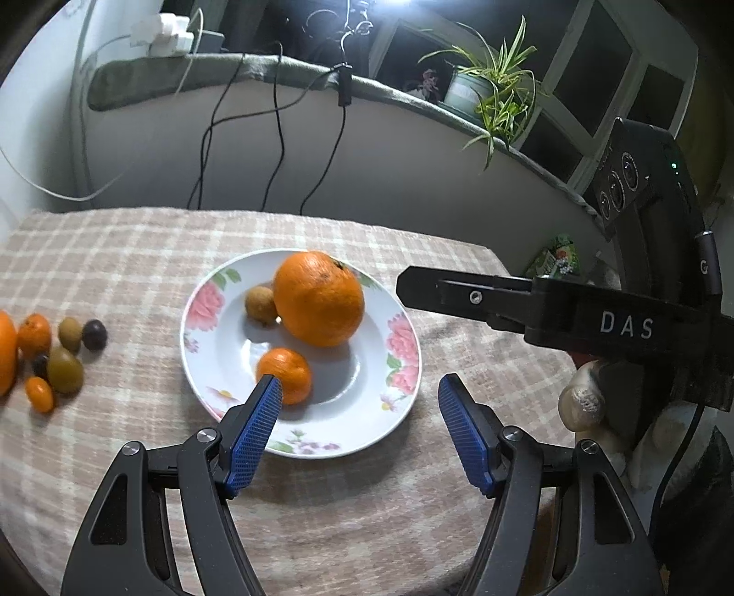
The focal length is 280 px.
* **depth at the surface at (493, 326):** 0.095 metres.
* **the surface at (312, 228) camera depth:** 0.339 metres.
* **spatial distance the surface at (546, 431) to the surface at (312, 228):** 0.364 metres.
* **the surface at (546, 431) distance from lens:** 0.234 metres.
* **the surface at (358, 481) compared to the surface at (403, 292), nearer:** The surface at (403, 292).
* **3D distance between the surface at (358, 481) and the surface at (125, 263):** 0.280 metres.
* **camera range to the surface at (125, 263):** 0.203 metres.
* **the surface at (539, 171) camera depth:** 0.506 metres.
